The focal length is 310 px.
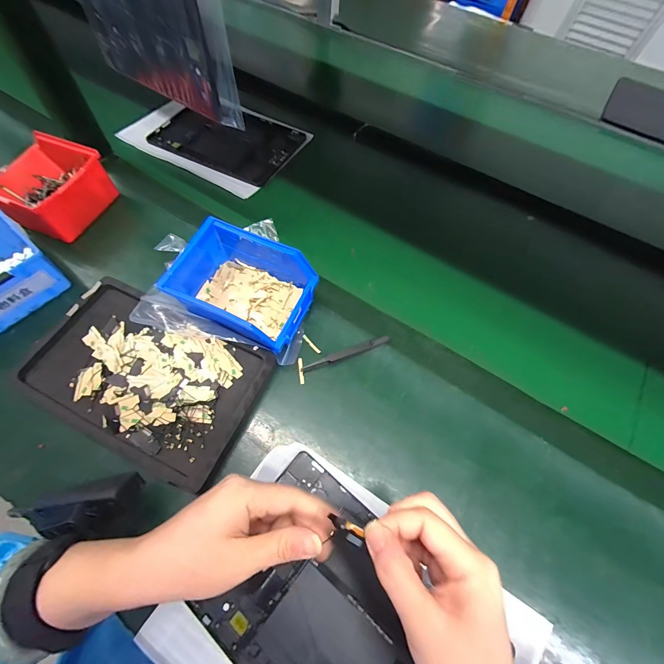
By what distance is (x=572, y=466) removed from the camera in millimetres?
332

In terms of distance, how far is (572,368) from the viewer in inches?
15.80

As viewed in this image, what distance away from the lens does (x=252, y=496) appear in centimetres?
19.8

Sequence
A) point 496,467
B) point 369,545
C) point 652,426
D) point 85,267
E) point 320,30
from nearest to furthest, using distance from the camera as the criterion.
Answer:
point 369,545 < point 496,467 < point 652,426 < point 85,267 < point 320,30

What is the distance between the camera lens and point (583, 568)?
0.964 ft

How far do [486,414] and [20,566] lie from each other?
1.352 ft

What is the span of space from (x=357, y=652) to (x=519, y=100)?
0.985 metres

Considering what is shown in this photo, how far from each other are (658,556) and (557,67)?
1.088 m

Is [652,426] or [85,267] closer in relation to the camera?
[652,426]

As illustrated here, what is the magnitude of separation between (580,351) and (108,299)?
62.2cm

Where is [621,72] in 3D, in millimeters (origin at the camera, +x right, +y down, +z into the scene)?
(724, -647, 820)

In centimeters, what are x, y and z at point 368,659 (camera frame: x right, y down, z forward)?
(2.9, 26.8, 25.0)

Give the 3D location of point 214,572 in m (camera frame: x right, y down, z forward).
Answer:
(-0.071, 0.145, 0.181)

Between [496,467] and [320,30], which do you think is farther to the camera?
[320,30]

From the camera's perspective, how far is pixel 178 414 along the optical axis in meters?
0.320

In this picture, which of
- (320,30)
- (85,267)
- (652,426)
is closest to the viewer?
(652,426)

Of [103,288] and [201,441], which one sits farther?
[103,288]

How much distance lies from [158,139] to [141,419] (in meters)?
0.559

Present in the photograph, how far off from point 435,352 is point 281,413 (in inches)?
7.74

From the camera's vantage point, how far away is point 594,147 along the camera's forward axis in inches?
26.19

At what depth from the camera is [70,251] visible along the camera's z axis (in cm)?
47.2

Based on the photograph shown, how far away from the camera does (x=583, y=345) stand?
0.424 m

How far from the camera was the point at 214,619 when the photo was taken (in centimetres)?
25.3
